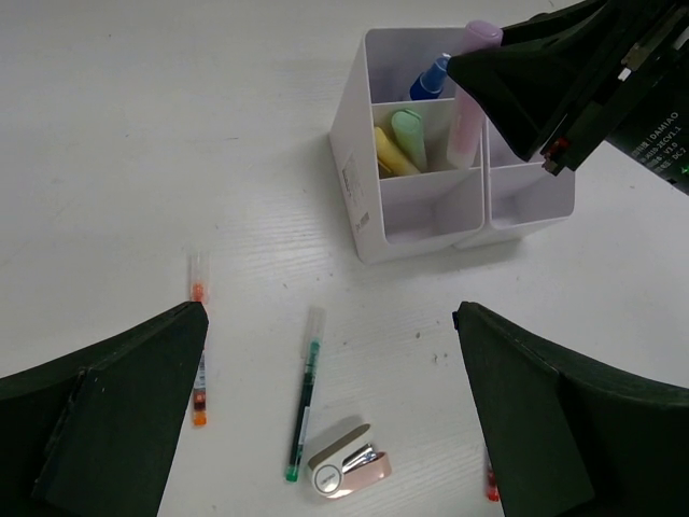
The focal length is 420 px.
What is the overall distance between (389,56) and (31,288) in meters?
0.330

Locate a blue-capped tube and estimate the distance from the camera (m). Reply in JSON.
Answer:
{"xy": [431, 79], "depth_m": 0.317}

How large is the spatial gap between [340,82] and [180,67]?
15.7cm

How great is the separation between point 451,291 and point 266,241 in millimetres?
184

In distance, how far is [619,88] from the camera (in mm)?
177

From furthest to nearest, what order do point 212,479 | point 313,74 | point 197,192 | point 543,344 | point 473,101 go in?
point 313,74 → point 197,192 → point 212,479 → point 473,101 → point 543,344

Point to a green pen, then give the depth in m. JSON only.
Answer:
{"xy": [304, 404], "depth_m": 0.347}

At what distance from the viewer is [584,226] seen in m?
0.473

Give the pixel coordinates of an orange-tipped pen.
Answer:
(199, 377)

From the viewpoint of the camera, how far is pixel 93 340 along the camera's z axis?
325 mm

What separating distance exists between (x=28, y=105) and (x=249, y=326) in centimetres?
26.5

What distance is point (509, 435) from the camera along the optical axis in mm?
105

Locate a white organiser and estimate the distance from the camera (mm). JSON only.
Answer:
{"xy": [425, 210], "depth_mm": 417}

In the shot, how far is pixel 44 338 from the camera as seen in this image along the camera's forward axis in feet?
1.040

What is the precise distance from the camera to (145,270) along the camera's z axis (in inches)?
13.64

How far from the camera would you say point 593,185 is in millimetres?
491

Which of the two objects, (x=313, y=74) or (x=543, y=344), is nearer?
(x=543, y=344)

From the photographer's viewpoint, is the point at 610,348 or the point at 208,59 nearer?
the point at 208,59

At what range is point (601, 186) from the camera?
0.493m

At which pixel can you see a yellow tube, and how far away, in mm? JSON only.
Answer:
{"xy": [393, 154], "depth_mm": 333}

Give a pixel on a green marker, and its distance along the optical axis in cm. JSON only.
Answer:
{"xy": [409, 131], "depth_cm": 32.1}

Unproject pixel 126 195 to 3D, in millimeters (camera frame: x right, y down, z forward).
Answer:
(-188, -59, 356)

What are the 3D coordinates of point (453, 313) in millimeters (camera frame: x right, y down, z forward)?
(101, 47, 399)
